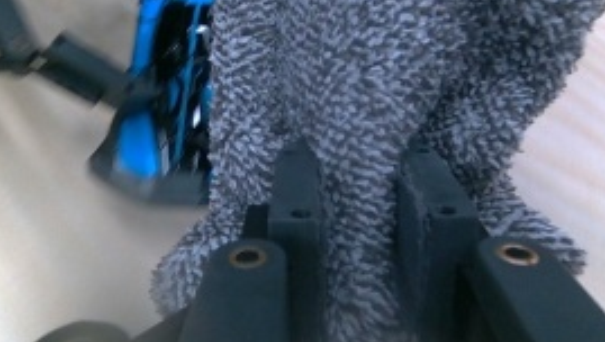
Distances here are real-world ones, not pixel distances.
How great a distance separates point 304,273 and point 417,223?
0.055 feet

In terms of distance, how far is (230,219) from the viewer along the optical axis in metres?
0.088

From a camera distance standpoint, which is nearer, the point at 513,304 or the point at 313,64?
the point at 513,304

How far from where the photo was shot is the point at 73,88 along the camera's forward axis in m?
0.177

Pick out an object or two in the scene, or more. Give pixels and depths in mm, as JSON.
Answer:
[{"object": "grey cloth", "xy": [419, 84], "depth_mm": 76}]

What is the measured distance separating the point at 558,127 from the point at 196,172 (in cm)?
15.6

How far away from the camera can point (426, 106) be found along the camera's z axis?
7.8 centimetres

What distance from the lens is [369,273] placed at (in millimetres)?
79

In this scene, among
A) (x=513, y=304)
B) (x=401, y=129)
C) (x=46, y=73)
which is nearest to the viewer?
(x=513, y=304)

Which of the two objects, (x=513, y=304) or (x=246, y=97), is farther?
(x=246, y=97)

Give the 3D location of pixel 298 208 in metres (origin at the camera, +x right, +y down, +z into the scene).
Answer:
(-0.001, 0.005, 0.066)

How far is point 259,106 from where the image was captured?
0.299ft

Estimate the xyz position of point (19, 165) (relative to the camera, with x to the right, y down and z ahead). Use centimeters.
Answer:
(-12.6, -0.3, 21.9)

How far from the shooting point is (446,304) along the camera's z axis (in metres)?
0.067

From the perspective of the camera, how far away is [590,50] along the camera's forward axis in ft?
0.742

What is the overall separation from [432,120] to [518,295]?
1.40 inches

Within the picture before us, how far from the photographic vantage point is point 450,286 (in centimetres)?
6.6
